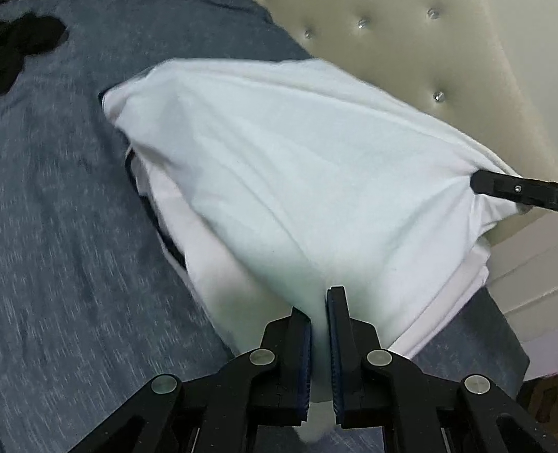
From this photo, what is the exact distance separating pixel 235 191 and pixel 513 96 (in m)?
0.426

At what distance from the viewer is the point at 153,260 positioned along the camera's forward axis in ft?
1.080

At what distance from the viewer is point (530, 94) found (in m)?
0.324

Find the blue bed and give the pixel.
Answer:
(23, 250)

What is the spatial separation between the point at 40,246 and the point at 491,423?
1.278ft

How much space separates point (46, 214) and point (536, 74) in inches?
25.83

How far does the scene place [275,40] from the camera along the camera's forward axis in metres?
0.590

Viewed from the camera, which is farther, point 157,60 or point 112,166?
point 157,60

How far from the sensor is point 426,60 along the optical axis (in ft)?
1.380

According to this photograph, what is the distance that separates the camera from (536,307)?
1.352ft

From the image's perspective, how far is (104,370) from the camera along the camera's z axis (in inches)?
10.01

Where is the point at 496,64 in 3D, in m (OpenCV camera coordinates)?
(0.304, -0.232, 0.340)

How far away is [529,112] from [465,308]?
0.995 feet

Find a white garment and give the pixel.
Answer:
[297,173]

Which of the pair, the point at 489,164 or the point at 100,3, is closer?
the point at 489,164

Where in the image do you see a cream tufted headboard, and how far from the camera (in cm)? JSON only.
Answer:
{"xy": [400, 28], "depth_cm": 43.1}

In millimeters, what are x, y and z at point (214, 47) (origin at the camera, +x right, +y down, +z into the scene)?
(-130, -333, 532)

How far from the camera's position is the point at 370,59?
0.500m

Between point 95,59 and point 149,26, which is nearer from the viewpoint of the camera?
point 95,59

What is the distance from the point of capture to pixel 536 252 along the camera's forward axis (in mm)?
396
